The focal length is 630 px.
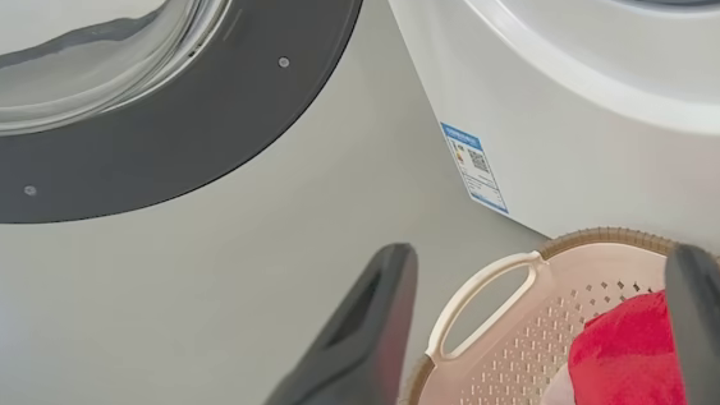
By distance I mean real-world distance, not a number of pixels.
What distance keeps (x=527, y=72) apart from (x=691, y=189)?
15.0cm

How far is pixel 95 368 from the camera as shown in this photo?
768 mm

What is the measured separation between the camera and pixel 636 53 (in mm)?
368

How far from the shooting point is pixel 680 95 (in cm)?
35.4

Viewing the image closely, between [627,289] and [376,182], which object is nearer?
[627,289]

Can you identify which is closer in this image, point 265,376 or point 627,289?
point 627,289

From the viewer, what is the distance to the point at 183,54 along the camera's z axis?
46.0cm

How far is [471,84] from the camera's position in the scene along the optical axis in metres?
0.533

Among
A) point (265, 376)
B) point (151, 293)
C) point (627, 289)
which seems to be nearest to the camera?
point (627, 289)

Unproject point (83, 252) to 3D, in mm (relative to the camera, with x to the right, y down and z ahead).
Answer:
(-372, 68, 988)

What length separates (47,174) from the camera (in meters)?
0.489

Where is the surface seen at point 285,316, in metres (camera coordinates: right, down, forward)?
(-0.073, 0.122, 0.711)

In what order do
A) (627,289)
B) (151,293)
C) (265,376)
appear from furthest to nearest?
1. (151,293)
2. (265,376)
3. (627,289)

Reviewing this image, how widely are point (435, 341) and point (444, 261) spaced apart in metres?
0.271

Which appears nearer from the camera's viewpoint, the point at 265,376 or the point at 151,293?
the point at 265,376

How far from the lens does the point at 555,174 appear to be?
1.666 ft

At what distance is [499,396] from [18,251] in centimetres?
85.7

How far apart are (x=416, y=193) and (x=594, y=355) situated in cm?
44.2

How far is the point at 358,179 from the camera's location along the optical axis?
0.869 m

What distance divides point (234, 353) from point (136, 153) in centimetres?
27.6

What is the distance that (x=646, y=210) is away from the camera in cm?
42.9

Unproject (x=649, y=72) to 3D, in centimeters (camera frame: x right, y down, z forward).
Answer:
(18.3, -8.3, 36.7)

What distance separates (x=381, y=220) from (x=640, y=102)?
439 millimetres
